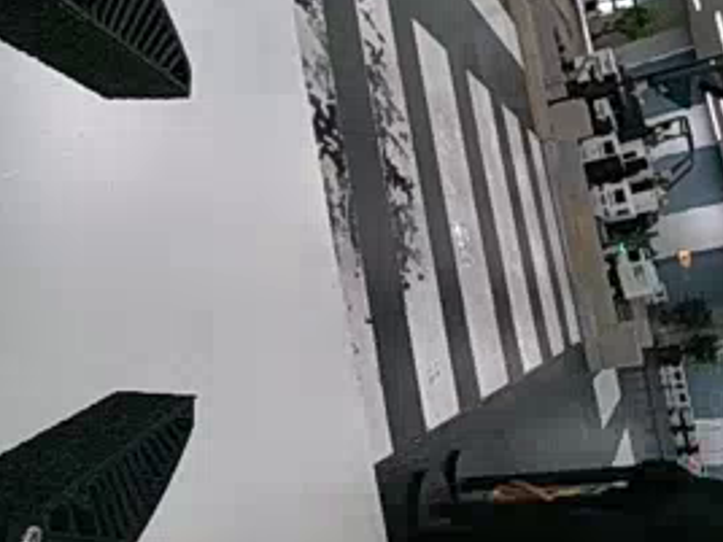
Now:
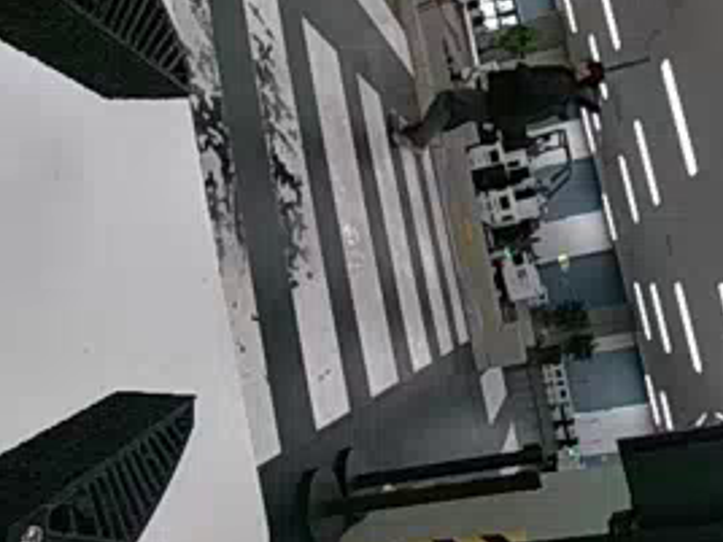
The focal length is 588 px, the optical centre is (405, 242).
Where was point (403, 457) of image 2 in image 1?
[511, 460]
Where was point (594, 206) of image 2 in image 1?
[720, 197]
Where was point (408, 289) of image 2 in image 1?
[519, 290]
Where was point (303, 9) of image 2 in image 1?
[413, 11]
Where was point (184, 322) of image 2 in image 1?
[313, 358]
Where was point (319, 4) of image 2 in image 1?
[429, 6]
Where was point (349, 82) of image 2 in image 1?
[459, 81]
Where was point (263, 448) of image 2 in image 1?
[376, 449]
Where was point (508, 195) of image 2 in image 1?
[623, 188]
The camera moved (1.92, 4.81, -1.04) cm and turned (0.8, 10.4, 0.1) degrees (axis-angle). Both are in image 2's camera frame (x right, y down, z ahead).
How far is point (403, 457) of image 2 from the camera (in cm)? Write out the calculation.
In image 1: (511, 460)
Lens distortion: small
Without the rotation = (511, 460) rotated by (-0.8, -10.4, -0.1) degrees = (404, 466)
Disparity in y = 466 - 457 = 9 px, too small to triangulate
Depth: about 348.4 cm
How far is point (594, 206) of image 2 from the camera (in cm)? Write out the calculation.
In image 1: (720, 197)
Lens distortion: small
Without the rotation = (720, 197) rotated by (-0.8, -10.4, -0.1) degrees = (593, 208)
Disparity in y = 208 - 206 = 2 px, too small to triangulate
Depth: about 1434.3 cm
